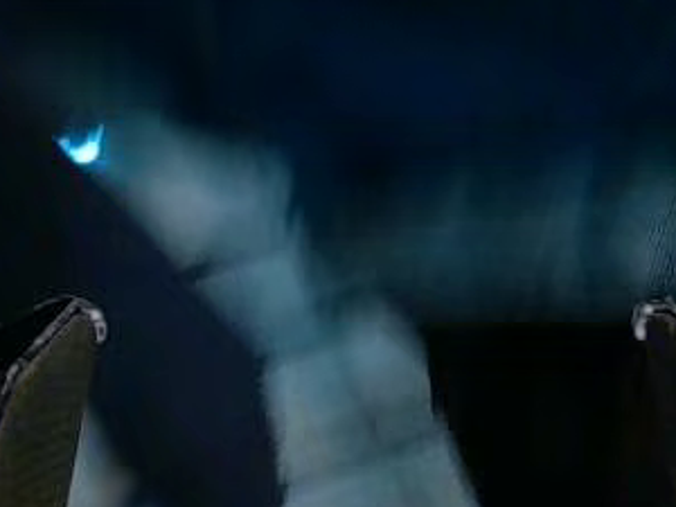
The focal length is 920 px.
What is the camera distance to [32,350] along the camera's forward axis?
0.093 metres

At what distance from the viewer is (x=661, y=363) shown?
11.3cm

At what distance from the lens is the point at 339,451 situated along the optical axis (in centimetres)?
87.1

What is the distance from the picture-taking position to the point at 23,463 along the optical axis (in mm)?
87

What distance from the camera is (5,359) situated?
9.0 cm

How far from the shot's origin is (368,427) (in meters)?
0.879

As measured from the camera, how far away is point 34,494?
0.089 metres
